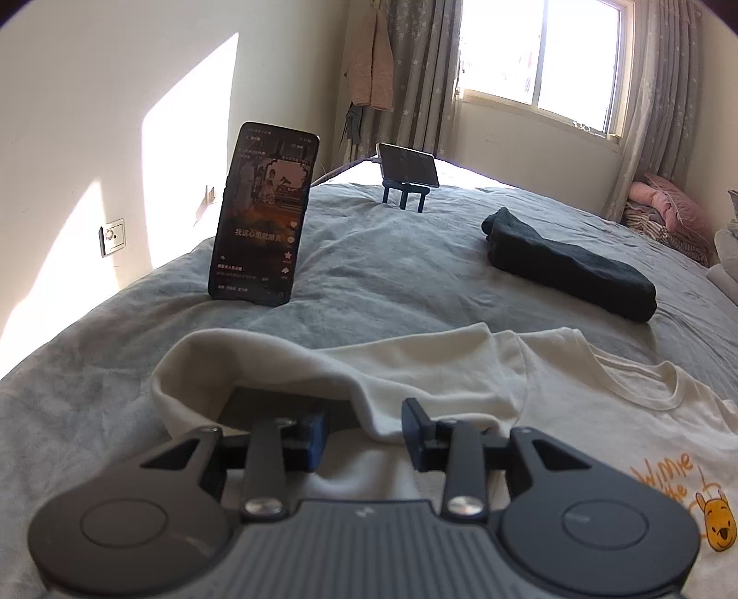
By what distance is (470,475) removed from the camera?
0.072 meters

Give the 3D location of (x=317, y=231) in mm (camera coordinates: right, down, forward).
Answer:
(-60, -119, 427)

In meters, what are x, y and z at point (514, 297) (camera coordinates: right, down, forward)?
(0.168, -0.031, 0.362)

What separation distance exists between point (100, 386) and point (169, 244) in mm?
1072

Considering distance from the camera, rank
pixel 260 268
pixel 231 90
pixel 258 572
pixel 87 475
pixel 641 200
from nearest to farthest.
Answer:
pixel 258 572 → pixel 87 475 → pixel 260 268 → pixel 231 90 → pixel 641 200

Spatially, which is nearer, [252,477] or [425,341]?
[252,477]

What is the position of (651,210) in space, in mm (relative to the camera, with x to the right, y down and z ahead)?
(1808, -724, 1518)

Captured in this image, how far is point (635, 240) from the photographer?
0.972 meters

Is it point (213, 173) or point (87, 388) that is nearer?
point (87, 388)

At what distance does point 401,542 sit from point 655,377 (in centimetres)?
37.7

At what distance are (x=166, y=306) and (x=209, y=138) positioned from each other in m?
1.133

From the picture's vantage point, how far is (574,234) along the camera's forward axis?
2.472 ft

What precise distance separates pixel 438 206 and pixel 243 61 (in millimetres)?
1099

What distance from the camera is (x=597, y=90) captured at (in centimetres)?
166.7

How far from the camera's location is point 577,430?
0.205m

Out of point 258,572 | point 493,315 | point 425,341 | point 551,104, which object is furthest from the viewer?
point 551,104

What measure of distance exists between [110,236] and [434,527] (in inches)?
42.13

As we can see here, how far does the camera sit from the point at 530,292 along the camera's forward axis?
0.388 metres

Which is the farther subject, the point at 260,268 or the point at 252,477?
the point at 260,268

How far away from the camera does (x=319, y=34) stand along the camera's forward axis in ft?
4.860

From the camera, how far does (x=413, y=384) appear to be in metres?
0.224

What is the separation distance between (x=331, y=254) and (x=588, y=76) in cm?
274.8

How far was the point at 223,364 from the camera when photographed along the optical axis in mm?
148
